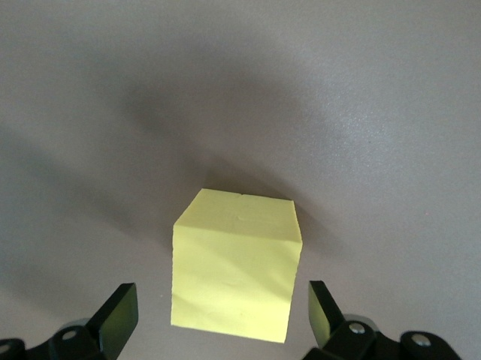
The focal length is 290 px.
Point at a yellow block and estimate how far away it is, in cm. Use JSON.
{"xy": [237, 243], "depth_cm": 13.7}
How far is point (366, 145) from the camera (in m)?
0.176
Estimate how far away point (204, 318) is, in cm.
14.9
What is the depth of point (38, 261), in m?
0.222
